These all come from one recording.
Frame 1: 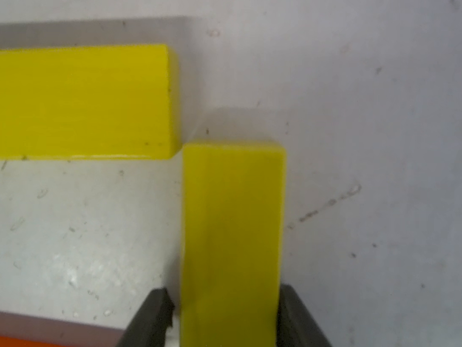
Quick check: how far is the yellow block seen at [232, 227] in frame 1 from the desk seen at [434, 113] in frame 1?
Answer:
7.0 cm
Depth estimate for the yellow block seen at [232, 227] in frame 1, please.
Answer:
8.0 cm
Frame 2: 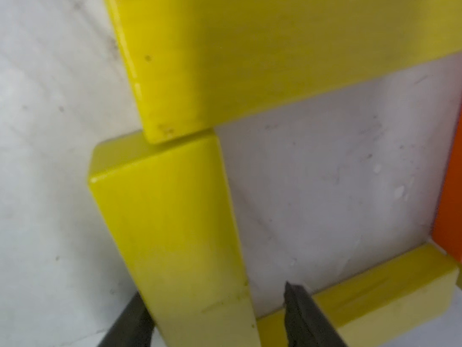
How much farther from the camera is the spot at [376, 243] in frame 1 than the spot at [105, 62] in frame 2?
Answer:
3.9 cm
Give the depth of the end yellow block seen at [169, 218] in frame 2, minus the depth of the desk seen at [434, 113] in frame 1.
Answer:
-2.2 cm
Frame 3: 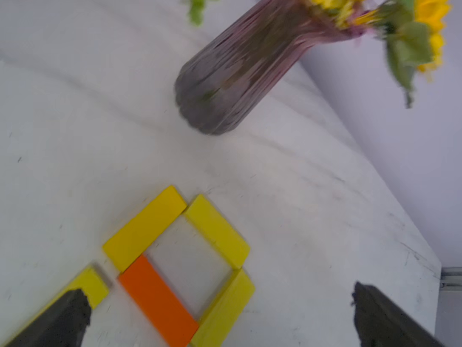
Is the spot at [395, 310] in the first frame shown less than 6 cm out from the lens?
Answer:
no
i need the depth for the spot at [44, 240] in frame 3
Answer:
25.6 cm
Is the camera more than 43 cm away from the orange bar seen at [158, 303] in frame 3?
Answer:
no
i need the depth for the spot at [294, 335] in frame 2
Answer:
9.4 cm
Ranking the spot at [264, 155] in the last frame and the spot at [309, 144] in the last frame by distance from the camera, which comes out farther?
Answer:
the spot at [309, 144] in the last frame
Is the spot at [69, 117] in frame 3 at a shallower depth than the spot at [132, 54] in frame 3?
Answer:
yes
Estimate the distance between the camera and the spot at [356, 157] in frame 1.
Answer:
9.2 cm
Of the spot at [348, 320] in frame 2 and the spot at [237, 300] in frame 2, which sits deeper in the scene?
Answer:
the spot at [348, 320] in frame 2
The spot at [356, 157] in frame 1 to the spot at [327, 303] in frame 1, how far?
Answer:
4.7 cm
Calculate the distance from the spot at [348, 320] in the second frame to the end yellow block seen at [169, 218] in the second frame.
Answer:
8.9 cm
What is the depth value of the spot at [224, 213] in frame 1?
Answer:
7.9 cm
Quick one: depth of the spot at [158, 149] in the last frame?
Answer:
34.8 cm
